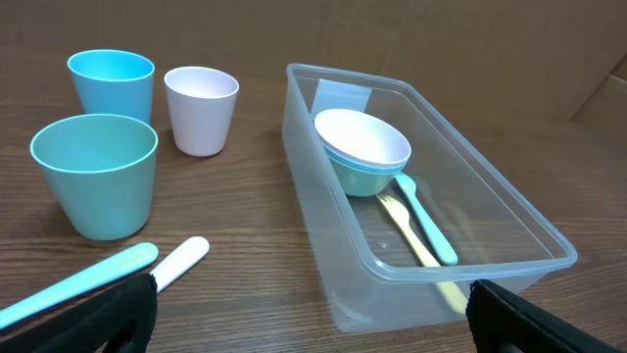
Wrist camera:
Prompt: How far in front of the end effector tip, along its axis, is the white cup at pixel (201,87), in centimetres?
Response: 30.8 centimetres.

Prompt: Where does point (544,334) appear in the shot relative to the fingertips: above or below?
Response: Below.

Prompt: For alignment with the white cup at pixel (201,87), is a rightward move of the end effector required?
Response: Nope.

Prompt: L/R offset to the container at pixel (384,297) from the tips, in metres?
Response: 0.046 metres right.

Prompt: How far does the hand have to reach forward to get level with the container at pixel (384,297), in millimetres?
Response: 79 millimetres.

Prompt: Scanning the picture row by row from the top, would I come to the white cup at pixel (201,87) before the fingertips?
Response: Yep.

